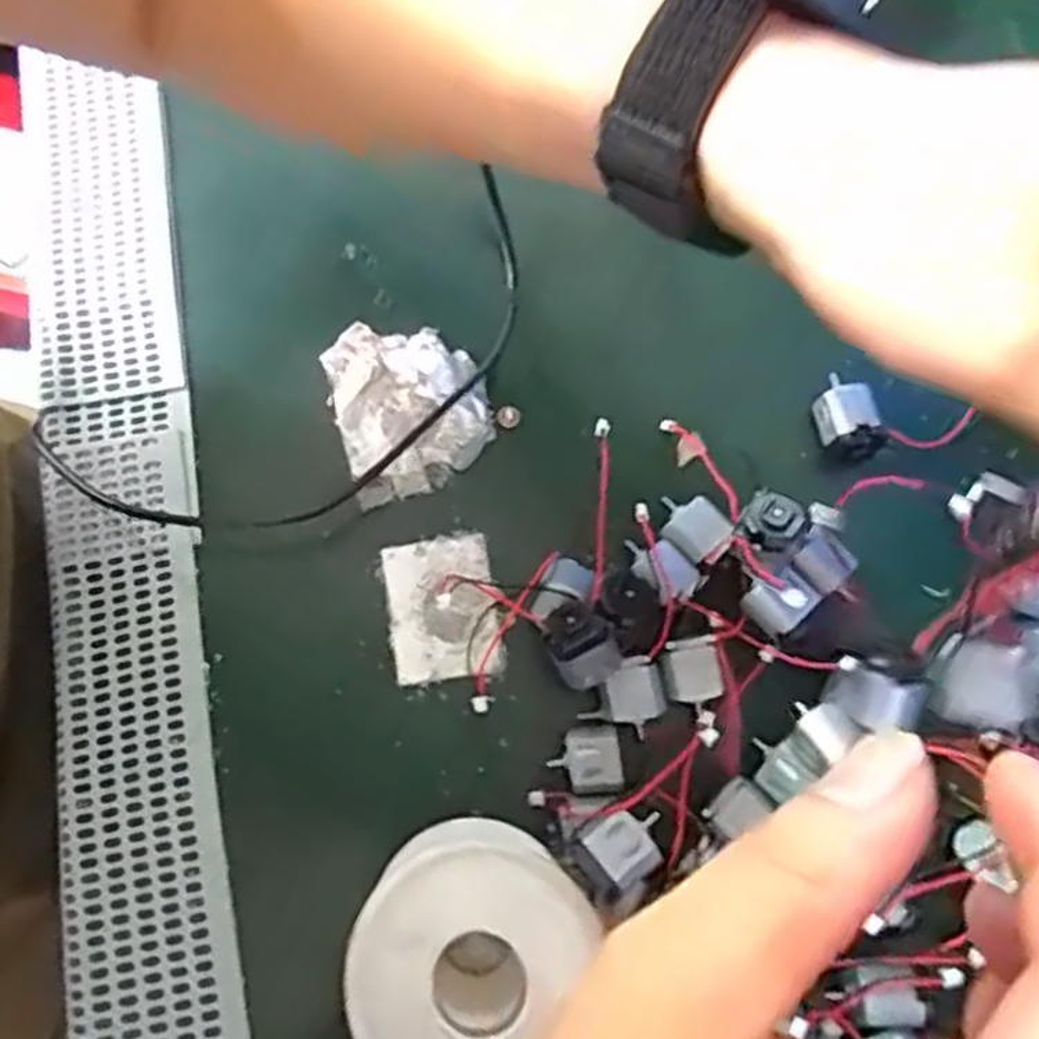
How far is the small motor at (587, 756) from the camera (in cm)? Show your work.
Endpoints: (548, 766), (623, 766)
Real size: about 2.3 cm
Apparent size = 623 - 548 = 75 px
Focal length: about 940 px
Distance = focal length * real size / apparent size = 940 * 2.3 / 75 = 28.8 cm
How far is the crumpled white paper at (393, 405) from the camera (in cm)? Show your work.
Endpoints: (361, 322), (417, 496)
Real size: about 6.5 cm
Apparent size = sqrt((417 - 361)^2 + (496 - 322)^2) = 183 px
Distance = focal length * real size / apparent size = 940 * 6.5 / 183 = 33.4 cm
